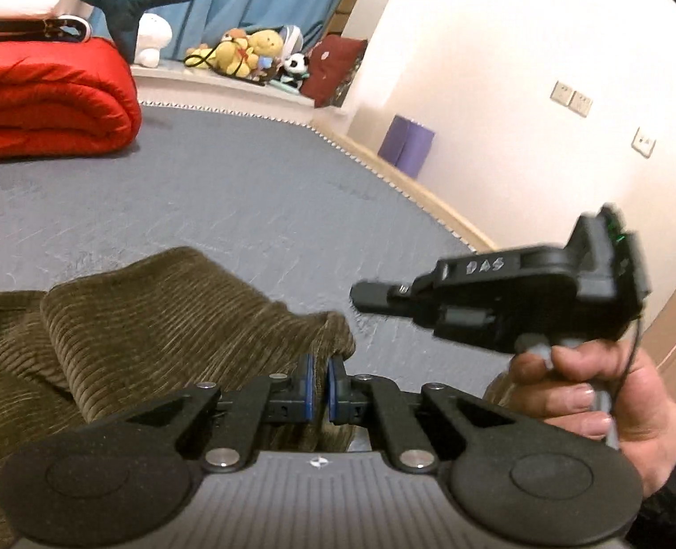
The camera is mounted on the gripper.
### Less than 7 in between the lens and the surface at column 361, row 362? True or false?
False.

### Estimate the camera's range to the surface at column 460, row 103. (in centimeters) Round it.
144 cm.

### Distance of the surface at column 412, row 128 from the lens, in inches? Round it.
59 in.

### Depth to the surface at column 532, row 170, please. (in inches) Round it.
49 in.

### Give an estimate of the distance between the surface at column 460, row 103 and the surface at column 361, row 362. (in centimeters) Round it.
152 cm.

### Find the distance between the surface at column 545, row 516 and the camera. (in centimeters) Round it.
4 cm.

